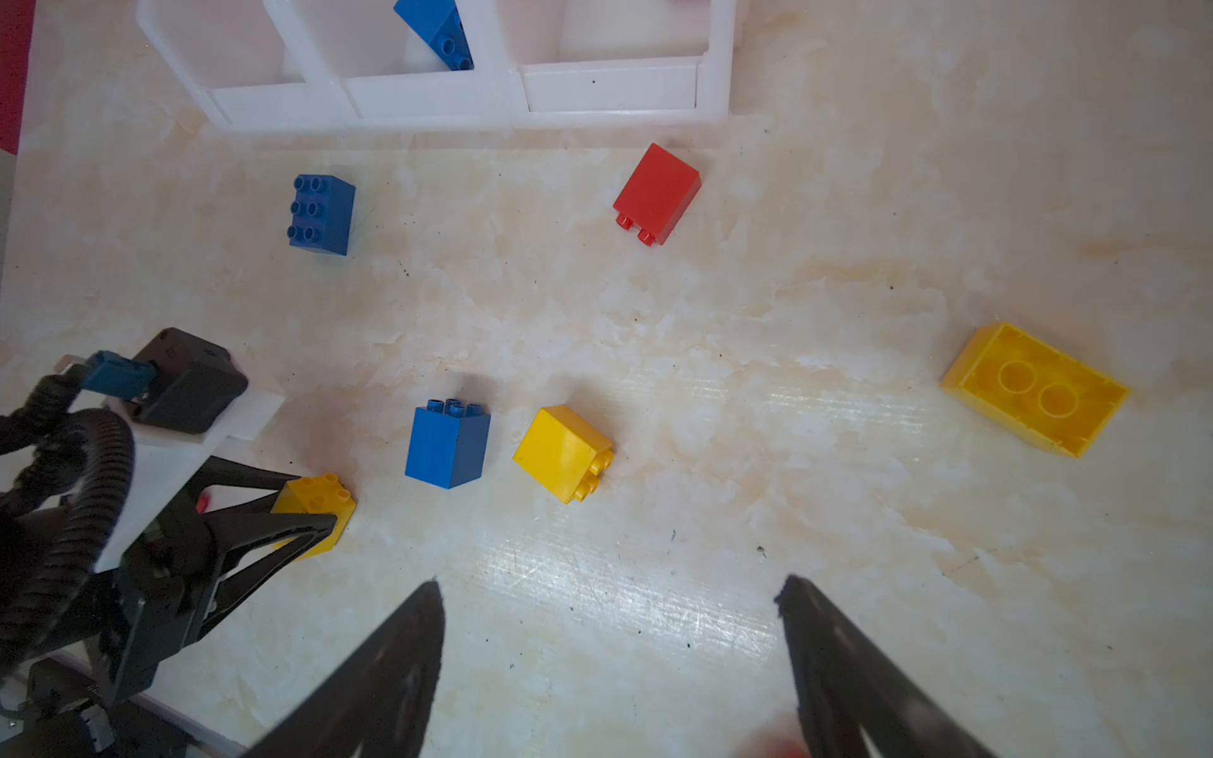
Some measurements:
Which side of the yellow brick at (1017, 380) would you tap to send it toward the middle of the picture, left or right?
right

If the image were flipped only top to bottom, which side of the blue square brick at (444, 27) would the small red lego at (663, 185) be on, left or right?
right

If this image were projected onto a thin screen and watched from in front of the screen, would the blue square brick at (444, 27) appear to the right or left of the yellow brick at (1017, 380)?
left

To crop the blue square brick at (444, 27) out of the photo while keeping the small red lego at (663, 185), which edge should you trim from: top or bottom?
top

